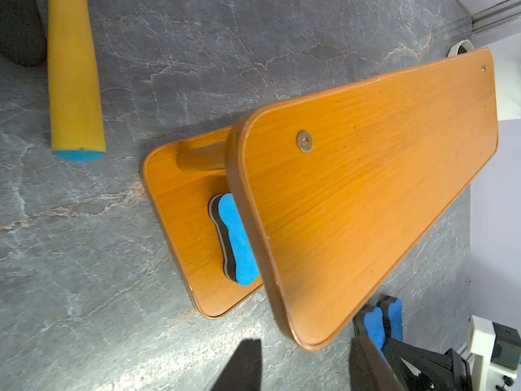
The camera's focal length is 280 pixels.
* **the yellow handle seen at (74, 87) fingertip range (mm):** 177
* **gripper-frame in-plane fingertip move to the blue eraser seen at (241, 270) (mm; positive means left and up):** (+47, -60)
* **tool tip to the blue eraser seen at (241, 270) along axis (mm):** 108
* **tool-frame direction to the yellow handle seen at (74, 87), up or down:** up
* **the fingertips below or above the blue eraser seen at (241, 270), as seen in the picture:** below
